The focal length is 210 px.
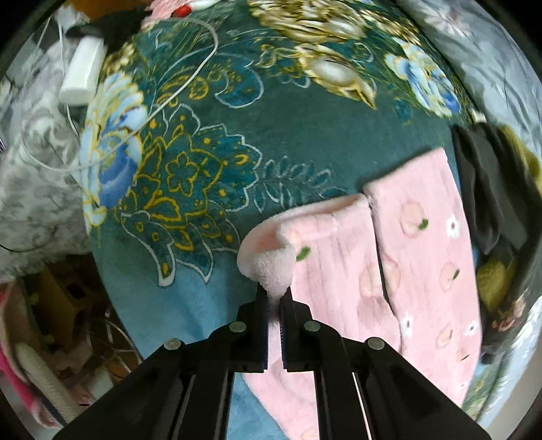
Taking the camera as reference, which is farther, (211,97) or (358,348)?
(211,97)

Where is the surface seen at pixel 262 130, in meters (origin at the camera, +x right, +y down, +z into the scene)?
(-0.007, -0.100, 0.192)

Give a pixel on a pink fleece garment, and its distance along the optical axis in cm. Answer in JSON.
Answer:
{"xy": [417, 250], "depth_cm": 19.1}

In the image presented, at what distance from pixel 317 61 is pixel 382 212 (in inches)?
8.16

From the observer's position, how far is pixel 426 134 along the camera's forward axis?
0.211 m

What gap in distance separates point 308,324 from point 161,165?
0.190 meters

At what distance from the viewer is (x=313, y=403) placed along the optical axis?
0.579 ft

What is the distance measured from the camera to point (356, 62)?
0.207 m

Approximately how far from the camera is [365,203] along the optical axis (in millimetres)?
169

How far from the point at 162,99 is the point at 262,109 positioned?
116mm

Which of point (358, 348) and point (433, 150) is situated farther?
point (433, 150)

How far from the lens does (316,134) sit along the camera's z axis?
0.197 meters

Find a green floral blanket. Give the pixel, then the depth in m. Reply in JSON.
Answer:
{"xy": [305, 129], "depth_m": 0.196}

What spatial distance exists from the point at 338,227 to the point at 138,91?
0.901ft

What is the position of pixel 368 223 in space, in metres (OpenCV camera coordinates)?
(0.087, -0.006, 0.171)

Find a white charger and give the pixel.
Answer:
(83, 74)

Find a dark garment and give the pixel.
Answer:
[488,190]

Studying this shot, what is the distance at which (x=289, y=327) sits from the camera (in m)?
0.083

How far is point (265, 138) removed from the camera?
0.629ft

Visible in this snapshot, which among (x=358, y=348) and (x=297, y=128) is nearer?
(x=358, y=348)

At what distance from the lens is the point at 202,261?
0.182 meters
